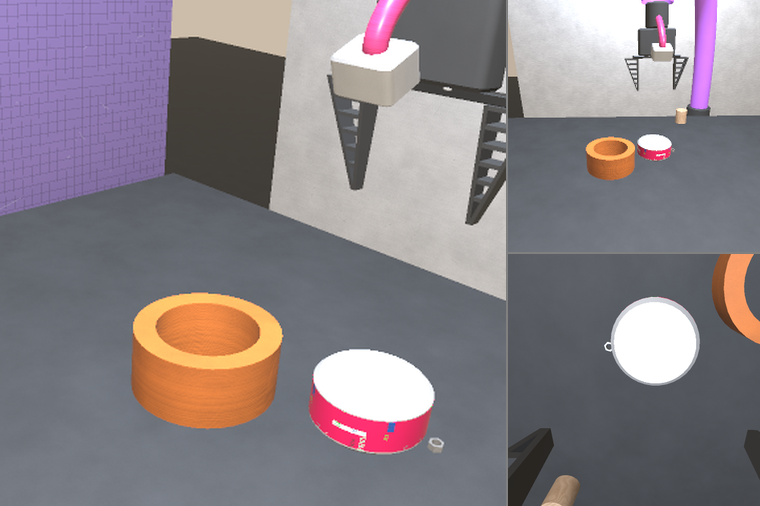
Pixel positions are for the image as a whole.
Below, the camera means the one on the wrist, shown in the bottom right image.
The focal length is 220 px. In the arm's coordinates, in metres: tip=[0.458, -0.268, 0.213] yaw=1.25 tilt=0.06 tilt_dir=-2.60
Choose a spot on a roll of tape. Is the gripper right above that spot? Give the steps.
Roll of tape: at (732, 286)
Where the gripper would land: (657, 356)
Offset right in the picture ≈ 0.059 m
Offset up in the picture ≈ 0.063 m
Picture right, in the arm's axes = (cos(yaw), sin(yaw)) = (cos(1.25), sin(1.25)) = (0.315, 0.949)
Picture up, in the arm's axes = (-sin(yaw), cos(yaw)) = (-0.949, 0.315)
Move = offset right × picture right + offset up × picture up = 0.059 × (0.315, 0.949) + 0.063 × (-0.949, 0.315) = (-0.041, 0.076) m
New position = tip + move = (0.458, -0.268) + (-0.041, 0.076) = (0.417, -0.192) m
Distance to move = √((-0.041)² + 0.076²) = 0.086 m
Lined up (within 0.02 m)? 0.086 ≥ 0.02, so no
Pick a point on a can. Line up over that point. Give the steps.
Can: at (655, 341)
Where the gripper would land: (657, 356)
Offset right in the picture ≈ -0.002 m
Offset up in the picture ≈ 0.014 m
Picture right, in the arm's axes = (cos(yaw), sin(yaw)) = (cos(1.25), sin(1.25)) = (0.315, 0.949)
Picture up, in the arm's axes = (-sin(yaw), cos(yaw)) = (-0.949, 0.315)
Move = offset right × picture right + offset up × picture up = -0.002 × (0.315, 0.949) + 0.014 × (-0.949, 0.315) = (-0.014, 0.003) m
New position = tip + move = (0.458, -0.268) + (-0.014, 0.003) = (0.444, -0.265) m
Distance to move = √((-0.014)² + 0.003²) = 0.014 m
Lined up to begin with (within 0.02 m)? 0.014 < 0.02, so yes
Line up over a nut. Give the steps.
Nut: at (606, 347)
Where the gripper would land: (657, 356)
Offset right in the picture ≈ -0.057 m
Offset up in the picture ≈ -0.001 m
Picture right, in the arm's axes = (cos(yaw), sin(yaw)) = (cos(1.25), sin(1.25)) = (0.315, 0.949)
Picture up, in the arm's axes = (-sin(yaw), cos(yaw)) = (-0.949, 0.315)
Move = offset right × picture right + offset up × picture up = -0.057 × (0.315, 0.949) + (-0.001) × (-0.949, 0.315) = (-0.017, -0.054) m
New position = tip + move = (0.458, -0.268) + (-0.017, -0.054) = (0.441, -0.322) m
Distance to move = √((-0.017)² + (-0.054)²) = 0.057 m
Lined up to begin with (within 0.02 m)? 0.057 ≥ 0.02, so no
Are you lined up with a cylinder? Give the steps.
Cylinder: at (560, 499)
Where the gripper would land: (657, 356)
Offset right in the picture ≈ -0.118 m
Offset up in the picture ≈ -0.190 m
Picture right, in the arm's axes = (cos(yaw), sin(yaw)) = (cos(1.25), sin(1.25)) = (0.315, 0.949)
Picture up, in the arm's axes = (-sin(yaw), cos(yaw)) = (-0.949, 0.315)
Move = offset right × picture right + offset up × picture up = -0.118 × (0.315, 0.949) + (-0.190) × (-0.949, 0.315) = (0.143, -0.172) m
New position = tip + move = (0.458, -0.268) + (0.143, -0.172) = (0.601, -0.440) m
Distance to move = √(0.143² + (-0.172)²) = 0.224 m
Lined up (within 0.02 m)? 0.224 ≥ 0.02, so no
